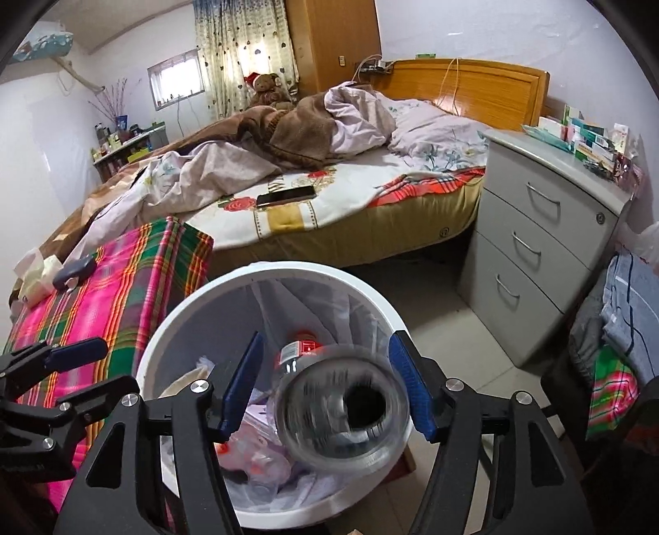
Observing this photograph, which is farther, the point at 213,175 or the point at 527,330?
the point at 213,175

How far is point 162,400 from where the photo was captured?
6.8cm

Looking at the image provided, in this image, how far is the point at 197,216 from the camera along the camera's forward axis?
0.64 m

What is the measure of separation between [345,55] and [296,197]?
158.3 cm

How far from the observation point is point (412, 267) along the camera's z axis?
3.107ft

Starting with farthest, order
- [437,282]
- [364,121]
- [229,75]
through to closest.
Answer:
1. [229,75]
2. [437,282]
3. [364,121]

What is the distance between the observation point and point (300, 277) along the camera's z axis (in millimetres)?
255

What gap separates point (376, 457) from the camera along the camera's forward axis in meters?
0.09

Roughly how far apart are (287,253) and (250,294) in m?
0.33

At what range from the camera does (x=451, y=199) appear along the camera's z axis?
59.9 cm

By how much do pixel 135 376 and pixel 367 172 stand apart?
74.3 cm

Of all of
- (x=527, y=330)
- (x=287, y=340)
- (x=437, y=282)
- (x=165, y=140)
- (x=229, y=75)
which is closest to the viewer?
(x=287, y=340)

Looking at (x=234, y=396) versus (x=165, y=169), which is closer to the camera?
(x=234, y=396)

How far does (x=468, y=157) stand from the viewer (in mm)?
622

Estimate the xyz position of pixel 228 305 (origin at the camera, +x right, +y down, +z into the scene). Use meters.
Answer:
(-0.101, 0.035, 0.259)

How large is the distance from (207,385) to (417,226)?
2.079 ft

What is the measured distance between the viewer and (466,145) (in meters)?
0.63

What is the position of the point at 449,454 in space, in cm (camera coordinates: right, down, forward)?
(3.2, 4.6, 4.7)

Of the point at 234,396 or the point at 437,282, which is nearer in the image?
the point at 234,396

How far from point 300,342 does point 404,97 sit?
157.4 centimetres

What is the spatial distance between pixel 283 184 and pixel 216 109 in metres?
2.02

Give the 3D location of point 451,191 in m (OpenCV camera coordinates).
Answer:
(0.345, -0.220, 0.596)

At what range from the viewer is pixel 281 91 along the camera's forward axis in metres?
1.96
